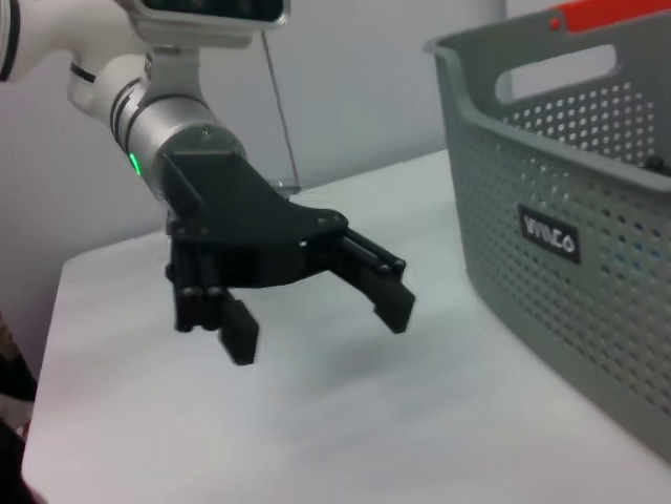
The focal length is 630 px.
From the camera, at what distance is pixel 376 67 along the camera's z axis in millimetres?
808

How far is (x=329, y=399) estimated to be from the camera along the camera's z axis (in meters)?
0.428

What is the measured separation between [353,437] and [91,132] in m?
0.511

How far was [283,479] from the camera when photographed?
37.2cm

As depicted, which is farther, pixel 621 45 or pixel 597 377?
pixel 621 45

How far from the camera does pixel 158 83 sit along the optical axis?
39.5 centimetres

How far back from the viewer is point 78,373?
52.0 cm

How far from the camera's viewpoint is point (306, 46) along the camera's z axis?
771 mm

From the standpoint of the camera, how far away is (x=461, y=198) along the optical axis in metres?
0.470

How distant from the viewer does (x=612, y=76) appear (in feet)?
1.719

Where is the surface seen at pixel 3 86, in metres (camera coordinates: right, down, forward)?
(-0.359, -0.178, 0.681)

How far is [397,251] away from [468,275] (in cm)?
10.3

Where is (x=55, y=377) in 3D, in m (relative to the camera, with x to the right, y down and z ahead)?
(-0.234, 0.100, 0.523)

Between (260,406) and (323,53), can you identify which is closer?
(260,406)

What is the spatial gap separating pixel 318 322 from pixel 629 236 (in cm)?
27.6

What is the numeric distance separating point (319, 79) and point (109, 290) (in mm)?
358

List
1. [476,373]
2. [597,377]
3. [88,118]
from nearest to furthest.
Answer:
[597,377], [476,373], [88,118]

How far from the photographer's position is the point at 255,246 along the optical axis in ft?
1.032

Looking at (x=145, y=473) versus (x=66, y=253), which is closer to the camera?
(x=145, y=473)

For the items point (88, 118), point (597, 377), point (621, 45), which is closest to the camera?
point (597, 377)

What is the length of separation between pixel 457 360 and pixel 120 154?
49.7cm

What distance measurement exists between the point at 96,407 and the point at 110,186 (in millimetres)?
357

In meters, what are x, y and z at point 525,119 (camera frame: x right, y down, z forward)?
(0.149, -0.110, 0.520)
